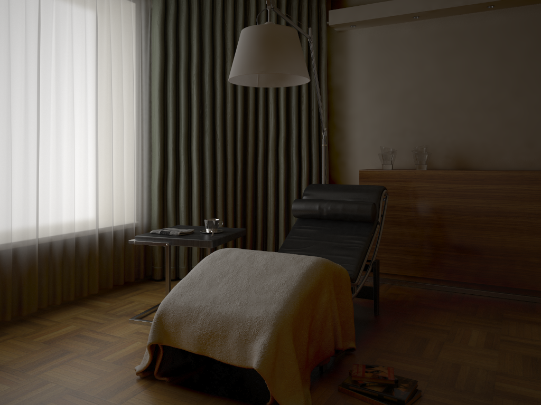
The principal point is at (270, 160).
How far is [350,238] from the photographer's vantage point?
2.95m

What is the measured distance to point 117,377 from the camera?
2089 millimetres

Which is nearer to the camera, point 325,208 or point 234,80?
point 234,80

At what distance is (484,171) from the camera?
10.9 feet

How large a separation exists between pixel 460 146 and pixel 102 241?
9.49 ft

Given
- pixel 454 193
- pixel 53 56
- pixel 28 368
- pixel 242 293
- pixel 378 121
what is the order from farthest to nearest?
pixel 378 121
pixel 454 193
pixel 53 56
pixel 28 368
pixel 242 293

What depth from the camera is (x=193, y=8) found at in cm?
379

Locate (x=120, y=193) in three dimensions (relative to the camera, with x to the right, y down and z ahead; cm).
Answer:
(-112, 24, 349)

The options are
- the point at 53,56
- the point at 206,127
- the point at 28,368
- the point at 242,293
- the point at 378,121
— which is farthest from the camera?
the point at 378,121

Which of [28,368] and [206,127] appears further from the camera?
[206,127]

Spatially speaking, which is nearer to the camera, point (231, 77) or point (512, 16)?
point (231, 77)

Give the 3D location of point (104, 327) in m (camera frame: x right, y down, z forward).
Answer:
(-0.96, 0.97, 2.71)

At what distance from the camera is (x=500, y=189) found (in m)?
3.28

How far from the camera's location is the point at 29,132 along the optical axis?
285 centimetres

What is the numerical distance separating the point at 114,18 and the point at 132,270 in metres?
1.91

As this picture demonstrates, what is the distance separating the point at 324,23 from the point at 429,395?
3.13 metres

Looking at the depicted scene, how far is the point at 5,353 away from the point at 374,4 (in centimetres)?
354

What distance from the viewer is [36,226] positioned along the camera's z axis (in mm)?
2881

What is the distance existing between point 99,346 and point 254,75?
1.71 m

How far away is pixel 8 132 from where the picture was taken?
2.71m

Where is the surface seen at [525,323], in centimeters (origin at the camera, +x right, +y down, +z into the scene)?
(152, 97, 278)

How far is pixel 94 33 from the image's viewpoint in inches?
129

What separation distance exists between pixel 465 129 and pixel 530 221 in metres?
0.92
